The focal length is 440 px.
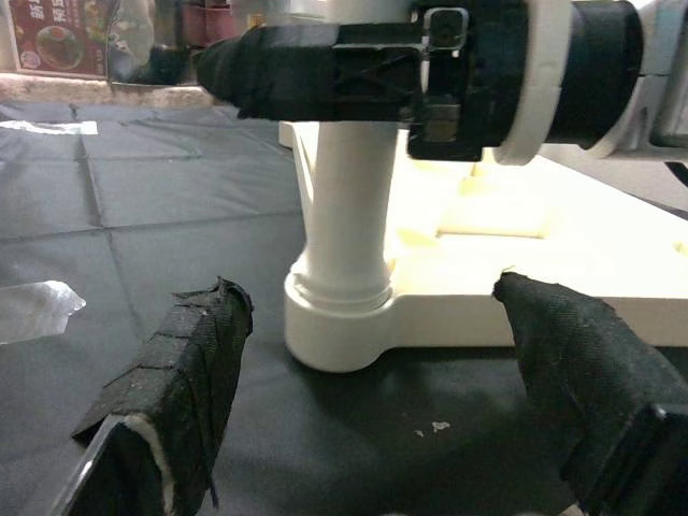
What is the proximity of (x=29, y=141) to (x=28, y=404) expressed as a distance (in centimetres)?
44.9

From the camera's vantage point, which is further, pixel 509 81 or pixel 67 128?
pixel 67 128

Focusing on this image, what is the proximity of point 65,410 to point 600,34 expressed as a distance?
0.762 ft

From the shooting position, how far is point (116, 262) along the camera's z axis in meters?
0.29

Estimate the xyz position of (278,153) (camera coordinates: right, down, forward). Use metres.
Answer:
(-0.095, -0.143, 0.595)

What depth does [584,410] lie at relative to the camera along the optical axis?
70mm

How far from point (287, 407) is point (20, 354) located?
0.424ft

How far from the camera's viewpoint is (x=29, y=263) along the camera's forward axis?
27.6 centimetres

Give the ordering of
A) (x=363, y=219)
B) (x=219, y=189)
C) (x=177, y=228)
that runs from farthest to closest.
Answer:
(x=219, y=189)
(x=177, y=228)
(x=363, y=219)

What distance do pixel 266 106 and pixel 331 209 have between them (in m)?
0.06

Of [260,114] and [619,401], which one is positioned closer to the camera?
[619,401]

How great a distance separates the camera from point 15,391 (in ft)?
0.61

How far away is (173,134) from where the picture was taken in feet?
2.01

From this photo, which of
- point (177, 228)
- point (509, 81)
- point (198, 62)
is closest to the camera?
point (509, 81)

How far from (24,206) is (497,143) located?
37.7 cm

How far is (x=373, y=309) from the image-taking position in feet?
0.68

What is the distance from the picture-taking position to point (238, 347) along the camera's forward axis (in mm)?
92

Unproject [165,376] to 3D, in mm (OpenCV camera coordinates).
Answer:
(-27, 18, 65)

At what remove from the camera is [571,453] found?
72mm

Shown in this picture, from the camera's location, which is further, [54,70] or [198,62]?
[54,70]

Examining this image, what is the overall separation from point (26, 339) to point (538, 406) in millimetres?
236

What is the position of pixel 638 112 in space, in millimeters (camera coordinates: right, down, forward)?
(84, -42, 126)

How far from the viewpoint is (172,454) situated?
6.4 centimetres
